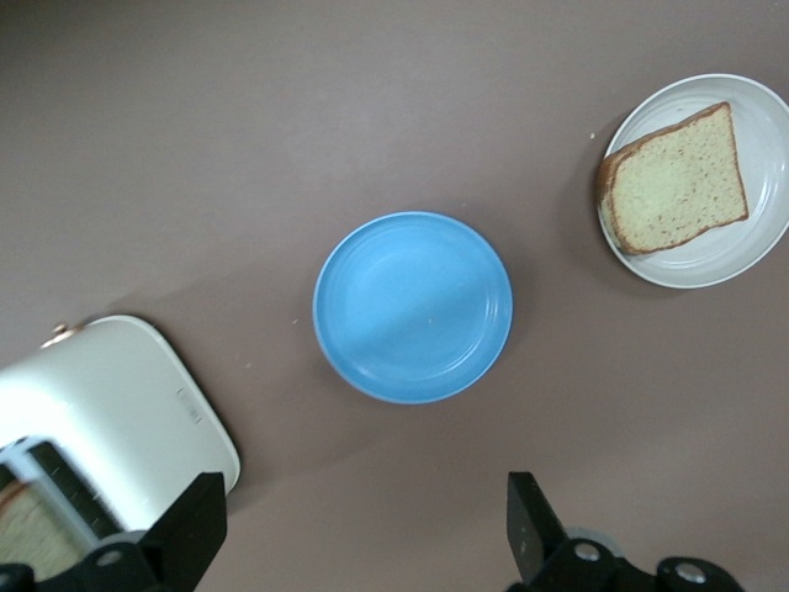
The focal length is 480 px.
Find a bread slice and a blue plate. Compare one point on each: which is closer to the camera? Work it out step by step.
Bread slice: at (670, 188), depth ~ 44.4 cm
Blue plate: at (412, 305), depth ~ 49.6 cm
Comparison: 44.4 < 49.6
Answer: bread slice
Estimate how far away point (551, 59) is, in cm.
44.7
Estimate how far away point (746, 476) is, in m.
0.554
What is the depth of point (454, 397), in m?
0.529
